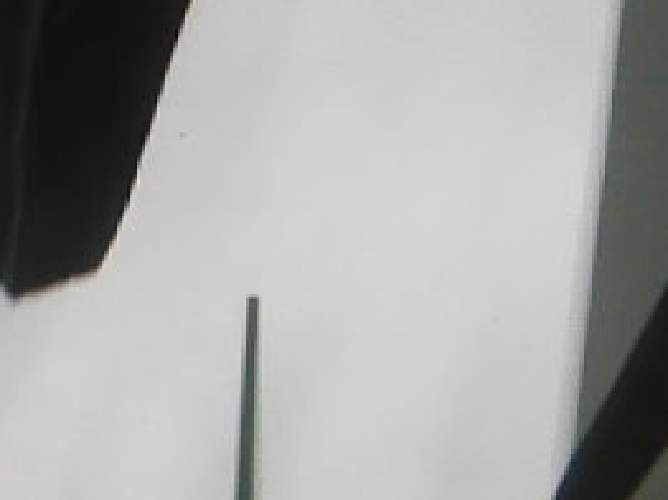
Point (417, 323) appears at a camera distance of 40cm.
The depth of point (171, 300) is 39cm.
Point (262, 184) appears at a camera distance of 43cm.
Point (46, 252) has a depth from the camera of 15cm.
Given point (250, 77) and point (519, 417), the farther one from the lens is point (250, 77).
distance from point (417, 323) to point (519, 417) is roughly 4cm
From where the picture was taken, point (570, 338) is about 41cm away.
